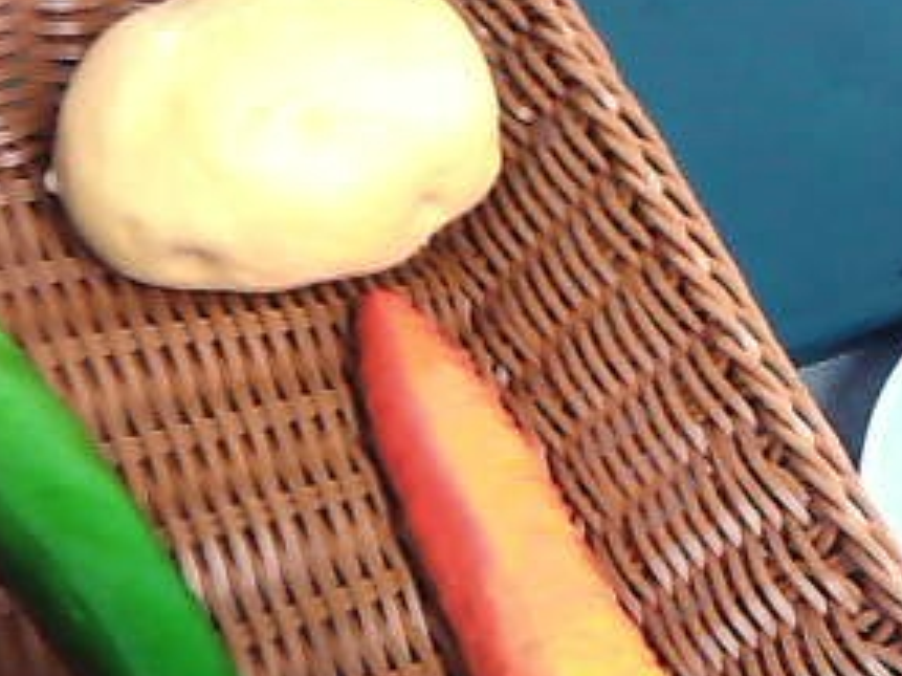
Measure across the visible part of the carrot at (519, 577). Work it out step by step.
Real span ≈ 3.2 cm
Edge pixels: (443, 615), (587, 544)
Span in the image = √((587 - 443)² + (615 - 544)²) = 161 px
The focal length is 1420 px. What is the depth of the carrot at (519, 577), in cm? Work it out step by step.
Depth = focal length × real span / span in the image = 1420 × 3.2 / 161 = 28.2 cm
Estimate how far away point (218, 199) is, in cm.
27.5
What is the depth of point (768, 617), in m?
0.301
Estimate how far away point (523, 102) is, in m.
0.333
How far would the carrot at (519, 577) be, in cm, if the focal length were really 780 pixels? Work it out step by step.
Depth = focal length × real span / span in the image = 780 × 3.2 / 161 = 15.5 cm
